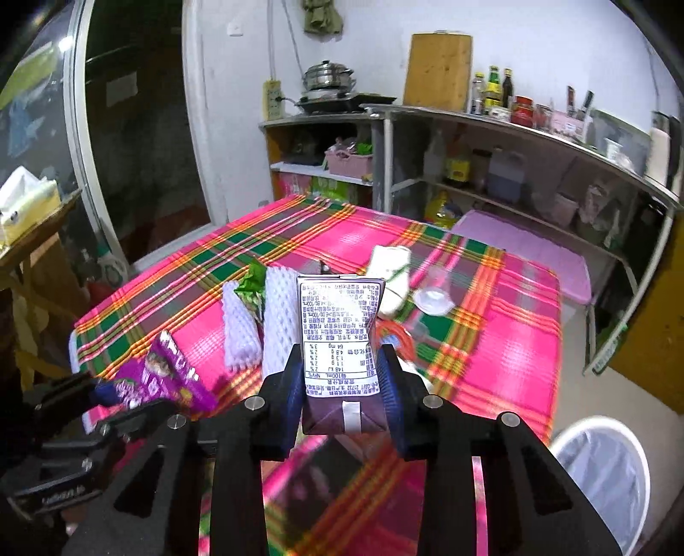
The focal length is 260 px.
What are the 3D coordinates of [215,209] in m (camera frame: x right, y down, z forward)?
(-0.668, -0.417, 1.256)

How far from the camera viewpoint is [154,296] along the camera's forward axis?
12.63 inches

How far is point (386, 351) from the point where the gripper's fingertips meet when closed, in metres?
0.032

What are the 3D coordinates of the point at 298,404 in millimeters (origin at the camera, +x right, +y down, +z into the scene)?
(-15, 43, 88)

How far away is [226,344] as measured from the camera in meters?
0.236

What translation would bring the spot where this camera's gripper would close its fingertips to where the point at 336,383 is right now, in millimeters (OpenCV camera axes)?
(-2, 0, -34)

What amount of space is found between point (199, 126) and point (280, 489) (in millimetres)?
1403

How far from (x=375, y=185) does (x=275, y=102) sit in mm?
770

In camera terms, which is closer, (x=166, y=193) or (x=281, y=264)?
(x=281, y=264)

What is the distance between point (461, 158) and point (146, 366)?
1171mm

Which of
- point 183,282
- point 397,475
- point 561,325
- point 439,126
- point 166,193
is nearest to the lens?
point 397,475

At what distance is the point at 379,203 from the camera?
97.9 centimetres

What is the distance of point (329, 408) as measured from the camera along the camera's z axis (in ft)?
0.311

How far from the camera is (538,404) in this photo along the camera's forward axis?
171 millimetres

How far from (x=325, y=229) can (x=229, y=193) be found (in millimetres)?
1032

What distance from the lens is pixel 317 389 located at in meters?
0.095

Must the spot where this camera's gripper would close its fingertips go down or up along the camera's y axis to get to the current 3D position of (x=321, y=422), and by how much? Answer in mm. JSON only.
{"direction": "down", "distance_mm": 18}

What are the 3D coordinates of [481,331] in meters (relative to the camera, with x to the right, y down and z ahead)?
(0.149, 0.046, 0.247)

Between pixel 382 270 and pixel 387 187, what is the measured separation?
29.48 inches

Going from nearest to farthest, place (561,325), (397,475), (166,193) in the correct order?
(397,475), (561,325), (166,193)

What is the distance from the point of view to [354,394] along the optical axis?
0.095 m

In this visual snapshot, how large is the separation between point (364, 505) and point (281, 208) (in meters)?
0.534

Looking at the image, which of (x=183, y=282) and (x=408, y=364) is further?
(x=183, y=282)

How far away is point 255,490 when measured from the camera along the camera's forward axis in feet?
0.153

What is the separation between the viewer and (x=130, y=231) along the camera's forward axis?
6.581 ft

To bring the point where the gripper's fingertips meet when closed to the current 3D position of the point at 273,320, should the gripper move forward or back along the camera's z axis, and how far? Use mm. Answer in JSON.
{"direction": "forward", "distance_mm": 83}

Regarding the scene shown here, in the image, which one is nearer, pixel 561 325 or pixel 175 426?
pixel 175 426
